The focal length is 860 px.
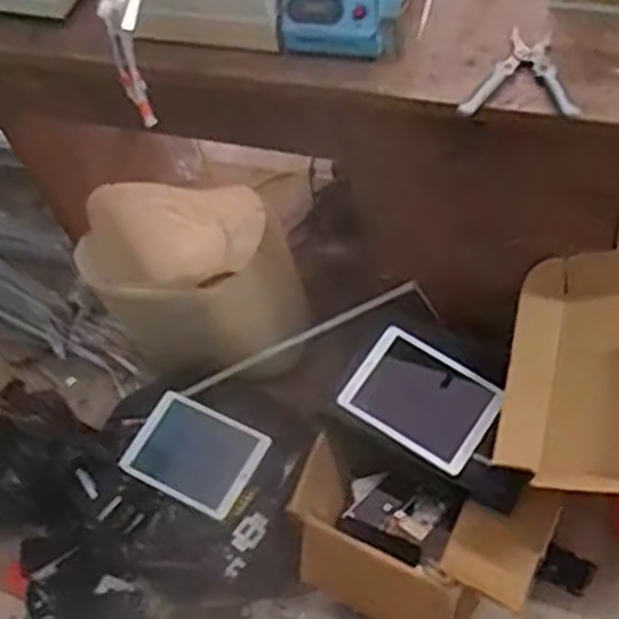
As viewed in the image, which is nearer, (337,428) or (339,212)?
(337,428)

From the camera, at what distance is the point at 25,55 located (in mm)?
1394

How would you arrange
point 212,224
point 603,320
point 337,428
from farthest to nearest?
point 212,224
point 337,428
point 603,320

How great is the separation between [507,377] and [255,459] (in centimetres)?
45.6

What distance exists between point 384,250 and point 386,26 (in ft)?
1.266

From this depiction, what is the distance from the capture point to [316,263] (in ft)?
5.911

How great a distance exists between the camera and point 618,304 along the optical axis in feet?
4.078

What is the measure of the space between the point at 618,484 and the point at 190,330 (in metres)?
0.805

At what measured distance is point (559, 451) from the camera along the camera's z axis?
48.41 inches

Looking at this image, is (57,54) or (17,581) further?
(17,581)

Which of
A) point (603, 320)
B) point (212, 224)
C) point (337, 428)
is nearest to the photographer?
point (603, 320)

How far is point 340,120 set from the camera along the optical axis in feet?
4.241

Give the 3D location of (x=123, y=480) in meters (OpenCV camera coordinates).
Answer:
(-0.316, 0.296, 1.499)

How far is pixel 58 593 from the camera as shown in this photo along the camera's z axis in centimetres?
154.1

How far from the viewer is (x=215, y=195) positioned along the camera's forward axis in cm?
159.2

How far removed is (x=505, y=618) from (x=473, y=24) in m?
0.961

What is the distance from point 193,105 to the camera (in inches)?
47.02

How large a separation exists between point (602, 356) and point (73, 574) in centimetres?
98.3

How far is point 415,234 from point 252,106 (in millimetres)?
333

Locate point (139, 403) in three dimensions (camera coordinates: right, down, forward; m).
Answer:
(-0.320, 0.183, 1.675)

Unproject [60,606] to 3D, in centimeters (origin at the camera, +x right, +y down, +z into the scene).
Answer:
(-43.8, 52.7, 153.7)

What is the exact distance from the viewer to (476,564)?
1264mm
